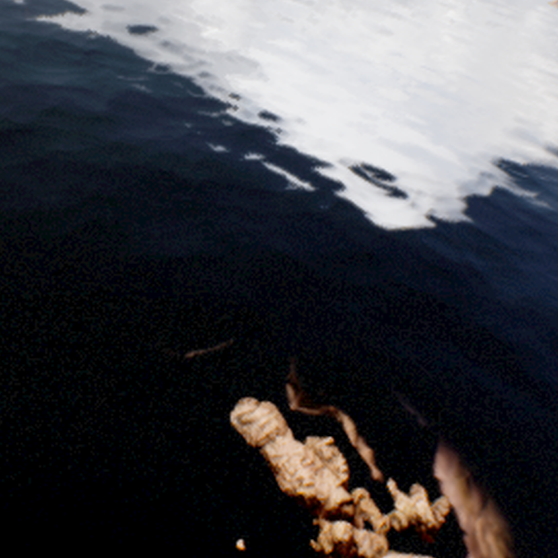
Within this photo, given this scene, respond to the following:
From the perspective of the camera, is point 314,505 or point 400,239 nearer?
point 314,505

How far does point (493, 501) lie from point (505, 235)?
1079 inches

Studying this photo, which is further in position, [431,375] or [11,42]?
[11,42]

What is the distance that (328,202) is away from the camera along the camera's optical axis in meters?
48.8

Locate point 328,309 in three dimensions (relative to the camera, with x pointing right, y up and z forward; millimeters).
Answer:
(2580, -1457, 39025)

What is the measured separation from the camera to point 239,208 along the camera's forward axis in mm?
43503

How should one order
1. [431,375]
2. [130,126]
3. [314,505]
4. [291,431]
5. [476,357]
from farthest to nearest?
[130,126] → [476,357] → [431,375] → [291,431] → [314,505]

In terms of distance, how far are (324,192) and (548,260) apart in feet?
60.4

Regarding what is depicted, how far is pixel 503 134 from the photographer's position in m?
76.6

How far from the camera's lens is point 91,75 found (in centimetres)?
5038

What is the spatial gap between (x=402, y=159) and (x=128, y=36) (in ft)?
92.7

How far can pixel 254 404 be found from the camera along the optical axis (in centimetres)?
3108

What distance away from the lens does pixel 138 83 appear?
52.5m

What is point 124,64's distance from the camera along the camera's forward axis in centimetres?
5429

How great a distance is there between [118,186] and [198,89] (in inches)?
773

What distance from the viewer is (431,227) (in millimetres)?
51936

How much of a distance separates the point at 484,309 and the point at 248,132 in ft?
70.9

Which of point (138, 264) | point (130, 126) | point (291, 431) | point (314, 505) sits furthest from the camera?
point (130, 126)

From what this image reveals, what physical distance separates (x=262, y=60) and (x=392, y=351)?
40.4 meters

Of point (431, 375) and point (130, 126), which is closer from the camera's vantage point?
point (431, 375)

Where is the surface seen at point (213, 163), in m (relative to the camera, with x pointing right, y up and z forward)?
(-4.75, 8.37, 46.70)

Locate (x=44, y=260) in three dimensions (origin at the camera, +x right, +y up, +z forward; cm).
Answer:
(-1192, 93, 3249)

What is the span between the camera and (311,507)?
1119 inches
